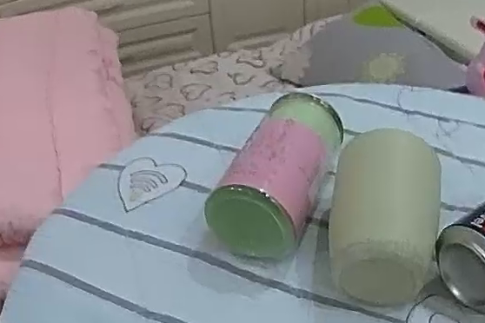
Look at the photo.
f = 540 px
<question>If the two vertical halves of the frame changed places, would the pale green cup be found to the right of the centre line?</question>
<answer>no</answer>
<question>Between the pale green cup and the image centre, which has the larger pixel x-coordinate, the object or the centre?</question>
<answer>the object</answer>
